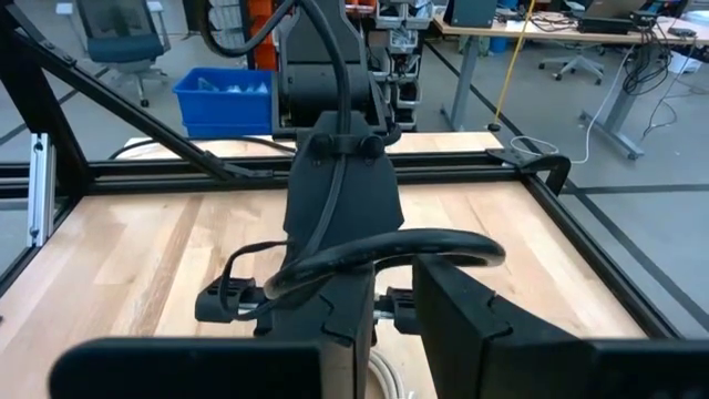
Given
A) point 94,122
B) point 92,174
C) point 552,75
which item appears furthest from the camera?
point 552,75

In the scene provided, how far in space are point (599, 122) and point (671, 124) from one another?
77.0 centimetres

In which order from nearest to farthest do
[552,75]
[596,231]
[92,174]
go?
1. [92,174]
2. [596,231]
3. [552,75]

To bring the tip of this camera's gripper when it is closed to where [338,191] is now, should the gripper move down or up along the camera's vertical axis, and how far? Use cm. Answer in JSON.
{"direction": "up", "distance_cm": 2.4}

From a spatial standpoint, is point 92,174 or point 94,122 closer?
point 92,174

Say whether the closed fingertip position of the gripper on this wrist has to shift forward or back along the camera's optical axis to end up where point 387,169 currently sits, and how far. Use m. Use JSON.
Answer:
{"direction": "forward", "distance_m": 0.080}

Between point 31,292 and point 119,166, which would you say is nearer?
point 31,292

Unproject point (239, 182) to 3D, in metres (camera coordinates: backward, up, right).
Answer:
(-0.568, 0.031, -0.184)

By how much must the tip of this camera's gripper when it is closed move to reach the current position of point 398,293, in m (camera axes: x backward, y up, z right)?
(-0.182, -0.056, 0.024)

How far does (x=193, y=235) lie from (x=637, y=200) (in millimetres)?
2462

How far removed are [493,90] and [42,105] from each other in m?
3.502

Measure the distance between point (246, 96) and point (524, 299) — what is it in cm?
193.4

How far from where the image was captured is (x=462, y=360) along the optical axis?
0.067 meters

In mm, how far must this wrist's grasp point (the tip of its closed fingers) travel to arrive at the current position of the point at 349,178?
84

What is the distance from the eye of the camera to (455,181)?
24.16 inches

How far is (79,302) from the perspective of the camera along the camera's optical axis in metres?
0.400

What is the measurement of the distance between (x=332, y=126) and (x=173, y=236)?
393mm

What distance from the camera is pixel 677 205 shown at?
204.2 cm

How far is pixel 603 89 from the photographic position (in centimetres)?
351.8

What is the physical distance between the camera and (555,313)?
0.412 meters

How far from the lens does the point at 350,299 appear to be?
0.071m

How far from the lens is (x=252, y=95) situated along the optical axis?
202.0 cm

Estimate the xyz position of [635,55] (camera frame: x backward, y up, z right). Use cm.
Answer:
(-219.8, 90.5, 174.0)

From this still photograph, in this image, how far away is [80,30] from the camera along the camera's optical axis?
2806mm

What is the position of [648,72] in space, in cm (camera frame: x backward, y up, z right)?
(-218.7, 79.8, 181.3)

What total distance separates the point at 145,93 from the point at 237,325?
321.4 cm

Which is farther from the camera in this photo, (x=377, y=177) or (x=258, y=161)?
(x=258, y=161)
